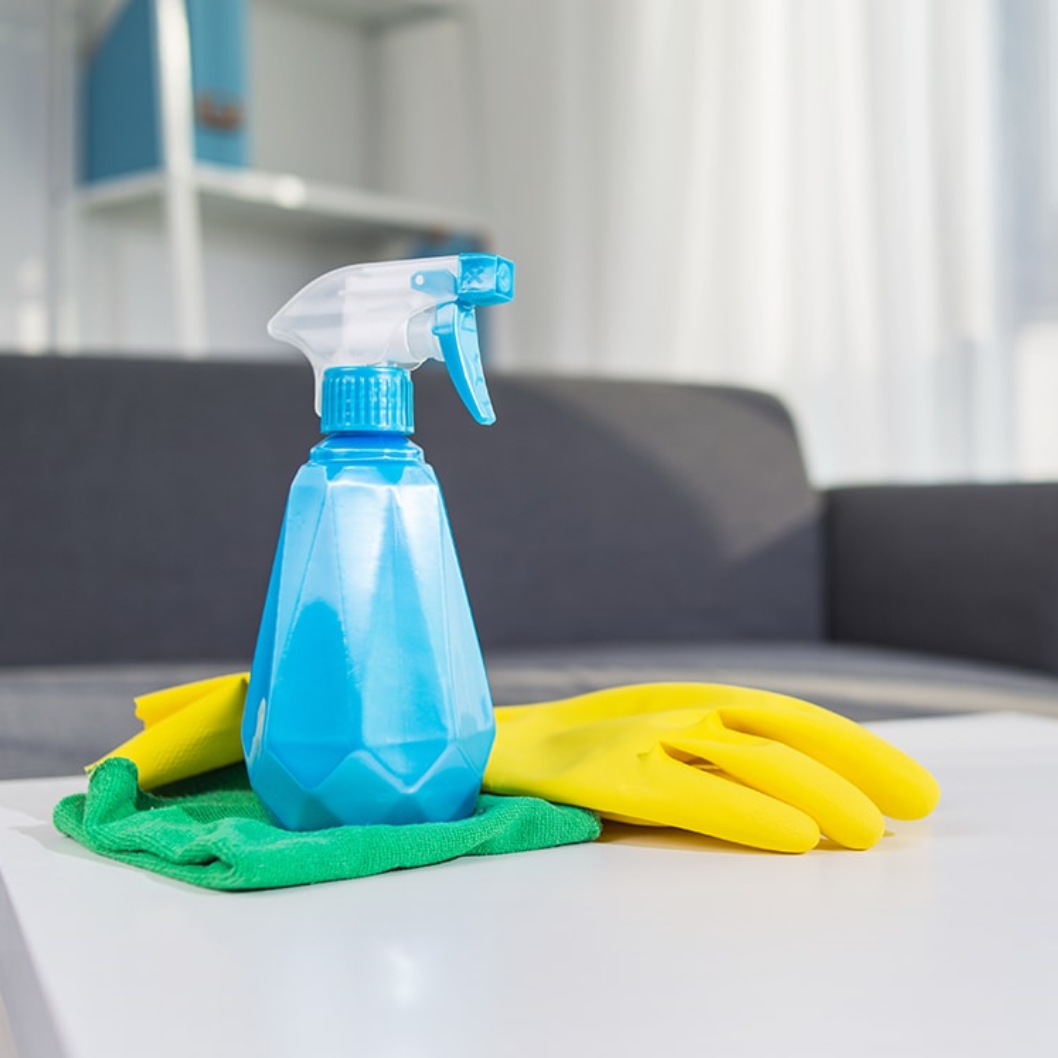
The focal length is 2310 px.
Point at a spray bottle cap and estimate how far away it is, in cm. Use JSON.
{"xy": [394, 333], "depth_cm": 81.3}
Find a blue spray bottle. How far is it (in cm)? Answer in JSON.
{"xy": [374, 564], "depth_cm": 81.5}
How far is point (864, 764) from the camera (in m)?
0.87
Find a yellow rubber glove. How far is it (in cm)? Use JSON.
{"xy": [623, 761], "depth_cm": 87.2}
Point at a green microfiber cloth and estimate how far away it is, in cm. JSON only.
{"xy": [276, 854], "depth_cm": 77.0}
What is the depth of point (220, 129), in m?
2.92
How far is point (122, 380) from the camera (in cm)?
189.6
